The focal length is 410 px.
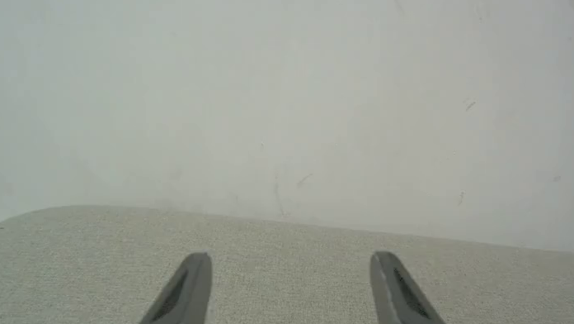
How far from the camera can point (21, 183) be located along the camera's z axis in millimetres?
594

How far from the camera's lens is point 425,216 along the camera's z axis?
58.1 centimetres

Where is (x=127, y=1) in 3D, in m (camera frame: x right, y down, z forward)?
(-0.183, -0.182, 0.493)

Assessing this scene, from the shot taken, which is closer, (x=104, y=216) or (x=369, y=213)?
(x=104, y=216)

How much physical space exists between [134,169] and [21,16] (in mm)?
219

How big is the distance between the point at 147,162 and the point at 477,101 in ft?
1.445

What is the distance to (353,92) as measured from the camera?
1.700ft

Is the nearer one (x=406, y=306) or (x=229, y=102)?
(x=406, y=306)

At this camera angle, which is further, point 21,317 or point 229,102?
point 229,102

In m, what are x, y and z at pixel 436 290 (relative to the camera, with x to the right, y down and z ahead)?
(0.122, 0.106, 0.323)

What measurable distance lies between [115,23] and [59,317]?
1.163 feet

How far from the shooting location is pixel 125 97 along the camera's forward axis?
536 millimetres

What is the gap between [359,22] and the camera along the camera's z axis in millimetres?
487

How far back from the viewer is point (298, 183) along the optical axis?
57.2cm

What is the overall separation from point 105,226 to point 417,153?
387mm

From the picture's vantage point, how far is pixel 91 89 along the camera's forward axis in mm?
534

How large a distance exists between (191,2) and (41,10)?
177 mm

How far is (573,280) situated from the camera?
36.2 cm

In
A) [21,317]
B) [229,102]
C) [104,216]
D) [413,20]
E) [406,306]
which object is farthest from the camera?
[229,102]

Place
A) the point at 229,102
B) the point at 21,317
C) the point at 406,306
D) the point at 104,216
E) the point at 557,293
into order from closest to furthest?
the point at 406,306 → the point at 21,317 → the point at 557,293 → the point at 104,216 → the point at 229,102

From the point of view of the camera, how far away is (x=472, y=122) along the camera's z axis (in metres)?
0.525

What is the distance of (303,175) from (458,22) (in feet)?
0.873

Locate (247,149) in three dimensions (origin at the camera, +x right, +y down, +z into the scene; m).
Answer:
(-0.053, -0.016, 0.555)
